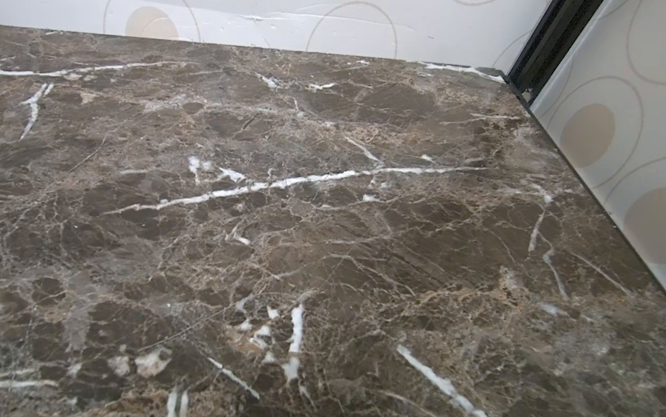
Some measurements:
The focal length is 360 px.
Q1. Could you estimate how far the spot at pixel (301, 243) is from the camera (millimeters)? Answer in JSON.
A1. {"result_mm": 217}

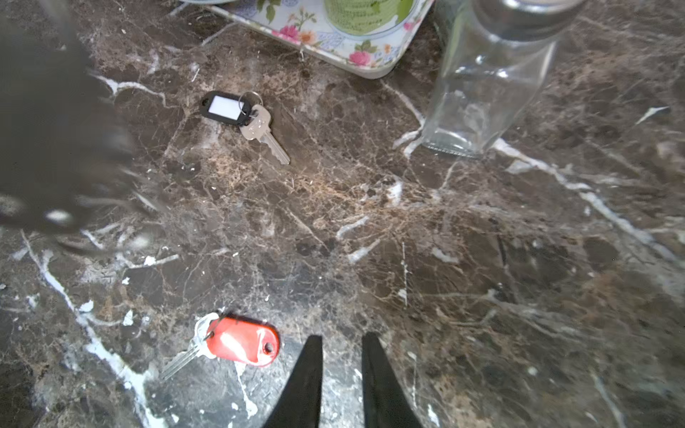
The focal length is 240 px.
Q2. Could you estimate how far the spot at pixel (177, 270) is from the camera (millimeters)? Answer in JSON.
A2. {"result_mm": 171}

